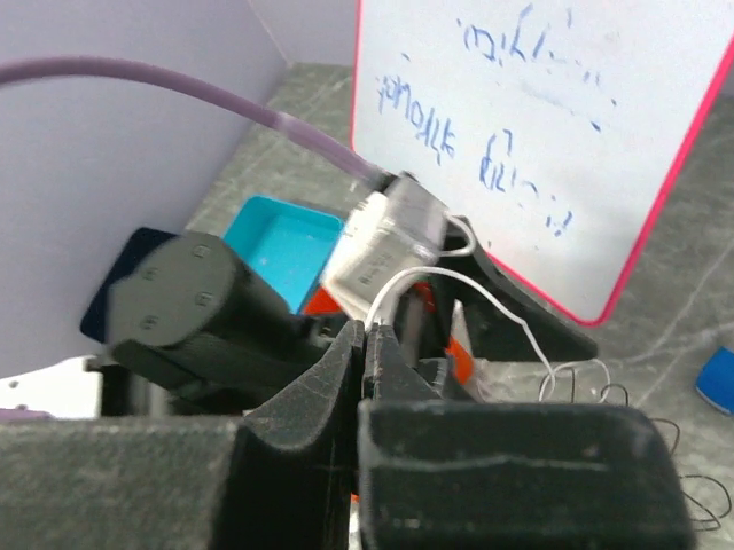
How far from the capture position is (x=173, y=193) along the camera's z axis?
82.8cm

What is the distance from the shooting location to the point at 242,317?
21.9 cm

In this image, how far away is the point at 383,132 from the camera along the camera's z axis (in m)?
0.618

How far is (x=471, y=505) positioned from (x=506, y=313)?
0.867ft

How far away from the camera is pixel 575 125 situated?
1.295ft

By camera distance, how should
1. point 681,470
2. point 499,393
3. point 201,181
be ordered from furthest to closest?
point 201,181
point 499,393
point 681,470

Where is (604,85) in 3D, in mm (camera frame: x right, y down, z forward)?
(180, -143, 364)

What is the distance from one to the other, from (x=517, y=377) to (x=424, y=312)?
0.286 m

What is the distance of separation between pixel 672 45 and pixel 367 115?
38.2cm

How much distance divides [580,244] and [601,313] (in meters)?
0.063

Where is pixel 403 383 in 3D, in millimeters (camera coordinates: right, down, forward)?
(7, 21, 94)

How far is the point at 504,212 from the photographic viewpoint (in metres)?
0.487

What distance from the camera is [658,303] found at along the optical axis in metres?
0.459

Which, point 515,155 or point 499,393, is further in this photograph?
point 499,393

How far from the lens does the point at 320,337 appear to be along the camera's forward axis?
0.269 metres

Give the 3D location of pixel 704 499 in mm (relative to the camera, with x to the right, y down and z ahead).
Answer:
(269, 179, 381)

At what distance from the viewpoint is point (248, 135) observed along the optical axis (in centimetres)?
86.8

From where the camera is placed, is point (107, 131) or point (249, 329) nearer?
point (249, 329)

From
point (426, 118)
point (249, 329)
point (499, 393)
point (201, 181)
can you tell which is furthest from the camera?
point (201, 181)

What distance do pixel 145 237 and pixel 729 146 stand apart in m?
0.787

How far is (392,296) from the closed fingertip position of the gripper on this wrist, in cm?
6.2

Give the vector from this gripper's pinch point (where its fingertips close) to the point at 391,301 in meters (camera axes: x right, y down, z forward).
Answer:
(0.009, -0.007, 0.062)

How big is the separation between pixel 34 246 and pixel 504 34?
0.654 meters

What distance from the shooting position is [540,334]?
11.57 inches

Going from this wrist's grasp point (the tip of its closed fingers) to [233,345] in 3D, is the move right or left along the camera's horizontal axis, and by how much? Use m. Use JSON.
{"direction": "left", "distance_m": 0.060}

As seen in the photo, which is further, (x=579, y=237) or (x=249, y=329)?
(x=579, y=237)

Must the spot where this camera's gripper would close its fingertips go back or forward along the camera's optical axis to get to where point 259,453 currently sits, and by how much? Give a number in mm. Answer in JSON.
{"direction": "back", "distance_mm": 110}
